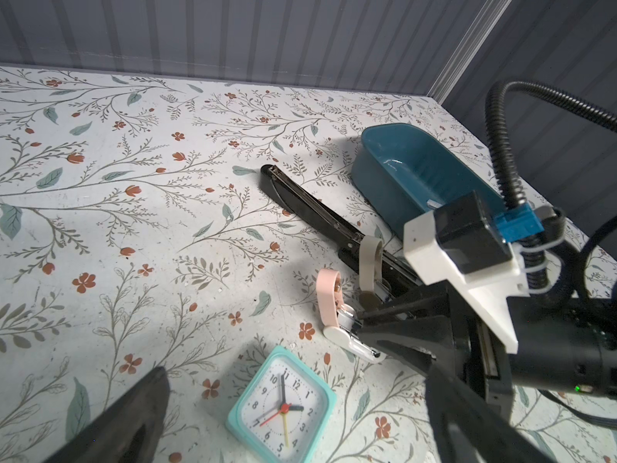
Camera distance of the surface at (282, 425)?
18.2 centimetres
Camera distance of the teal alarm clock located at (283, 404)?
18.6 centimetres
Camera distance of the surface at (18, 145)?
26.3 centimetres
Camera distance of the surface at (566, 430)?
28.0 centimetres
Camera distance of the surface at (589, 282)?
45.6 centimetres
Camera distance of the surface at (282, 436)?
17.9 centimetres
